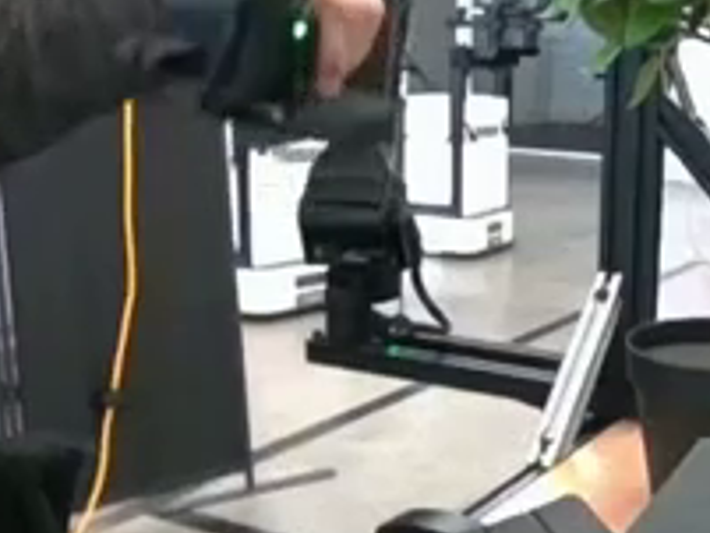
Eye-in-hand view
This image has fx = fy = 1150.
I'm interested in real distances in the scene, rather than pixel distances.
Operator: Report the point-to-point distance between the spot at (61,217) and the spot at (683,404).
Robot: Approximately 206 cm.
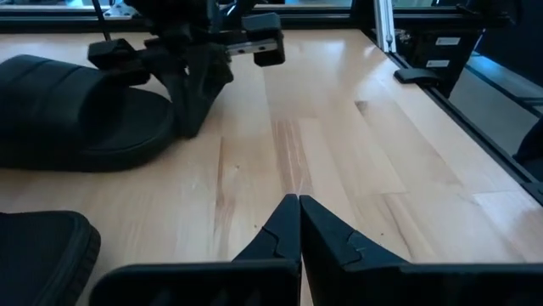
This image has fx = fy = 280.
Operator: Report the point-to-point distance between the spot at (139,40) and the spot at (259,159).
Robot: Approximately 34 cm.
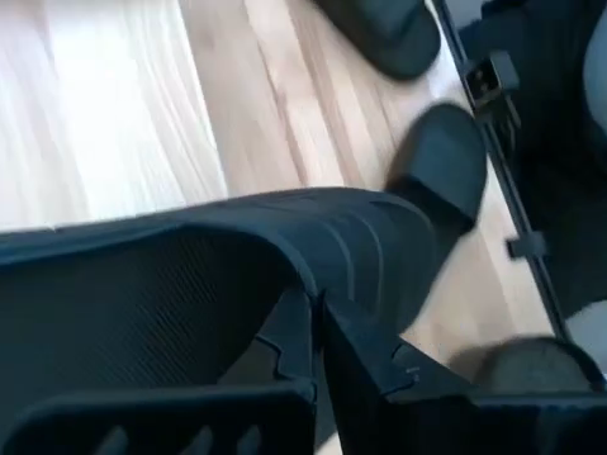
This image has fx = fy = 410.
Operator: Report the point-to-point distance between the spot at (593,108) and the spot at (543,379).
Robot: Approximately 63 cm.
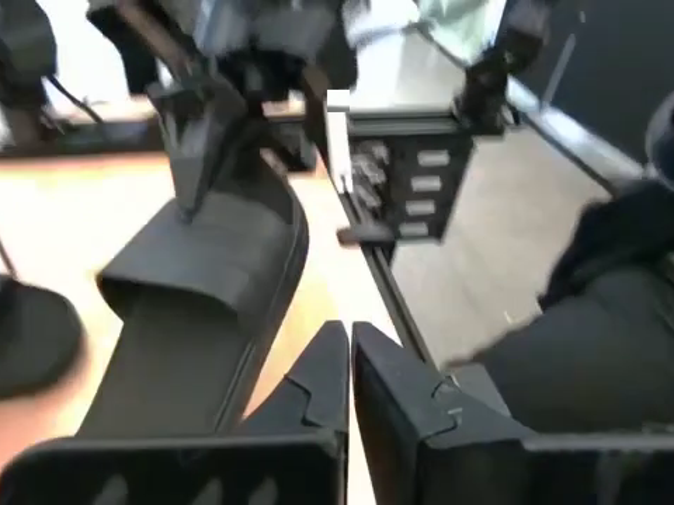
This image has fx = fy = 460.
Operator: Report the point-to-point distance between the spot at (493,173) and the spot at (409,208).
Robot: Approximately 173 cm.
